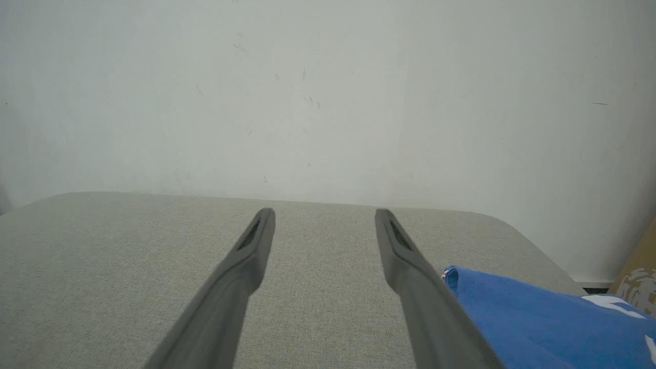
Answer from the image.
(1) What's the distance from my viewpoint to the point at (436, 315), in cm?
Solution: It's about 6.4 centimeters away.
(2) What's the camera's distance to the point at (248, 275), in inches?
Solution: It's roughly 3.2 inches from the lens.
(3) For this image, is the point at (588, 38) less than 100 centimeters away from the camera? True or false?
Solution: true
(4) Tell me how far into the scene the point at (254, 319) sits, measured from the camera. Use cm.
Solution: About 26.6 centimeters from the camera.
